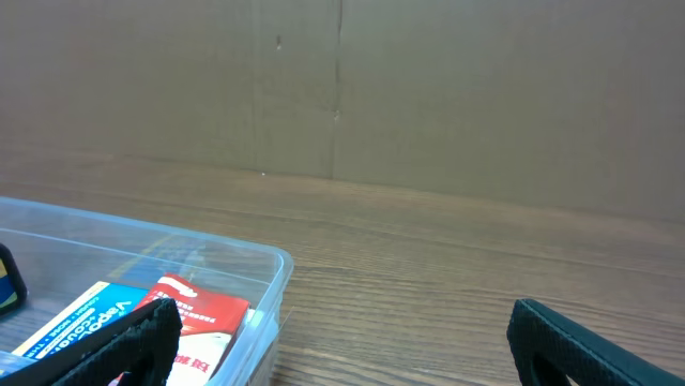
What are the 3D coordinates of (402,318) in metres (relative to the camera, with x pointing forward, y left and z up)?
(0.350, -0.064, -0.129)

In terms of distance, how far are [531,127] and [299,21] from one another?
16.19 inches

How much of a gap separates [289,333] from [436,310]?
0.15m

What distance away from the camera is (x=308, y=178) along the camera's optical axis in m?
0.65

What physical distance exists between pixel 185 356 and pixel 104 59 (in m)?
0.63

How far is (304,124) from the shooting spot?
0.62 m

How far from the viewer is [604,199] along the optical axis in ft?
1.93

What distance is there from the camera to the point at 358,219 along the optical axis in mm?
526

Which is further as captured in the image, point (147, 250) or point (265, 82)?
point (265, 82)

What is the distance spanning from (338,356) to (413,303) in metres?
0.11

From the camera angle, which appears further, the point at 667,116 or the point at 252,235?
the point at 667,116

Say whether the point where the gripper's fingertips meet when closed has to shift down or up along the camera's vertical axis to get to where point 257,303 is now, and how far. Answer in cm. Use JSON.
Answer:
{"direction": "down", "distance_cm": 6.0}

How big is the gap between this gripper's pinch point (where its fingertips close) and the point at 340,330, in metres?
0.26

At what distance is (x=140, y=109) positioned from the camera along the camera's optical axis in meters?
0.66

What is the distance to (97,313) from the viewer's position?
0.28 metres

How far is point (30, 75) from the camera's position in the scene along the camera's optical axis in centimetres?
66.5

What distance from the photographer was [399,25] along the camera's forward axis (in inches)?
20.96

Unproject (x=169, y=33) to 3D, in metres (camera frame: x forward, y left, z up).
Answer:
(0.591, 0.291, 0.270)

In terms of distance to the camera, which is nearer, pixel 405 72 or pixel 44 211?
pixel 44 211

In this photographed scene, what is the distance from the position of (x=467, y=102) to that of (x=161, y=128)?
562mm

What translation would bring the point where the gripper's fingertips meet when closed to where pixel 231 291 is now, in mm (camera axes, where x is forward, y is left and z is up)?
(203, 92, -51)

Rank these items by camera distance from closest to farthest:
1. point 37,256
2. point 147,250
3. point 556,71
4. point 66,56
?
point 147,250, point 37,256, point 556,71, point 66,56

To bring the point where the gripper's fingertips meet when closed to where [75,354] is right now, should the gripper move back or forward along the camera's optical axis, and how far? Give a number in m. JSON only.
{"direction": "back", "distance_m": 0.031}

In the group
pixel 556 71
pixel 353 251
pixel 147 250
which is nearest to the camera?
pixel 147 250

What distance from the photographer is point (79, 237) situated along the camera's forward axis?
31.6 centimetres

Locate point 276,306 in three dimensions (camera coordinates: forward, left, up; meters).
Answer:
(0.252, 0.046, -0.083)

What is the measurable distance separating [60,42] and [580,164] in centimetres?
93.9
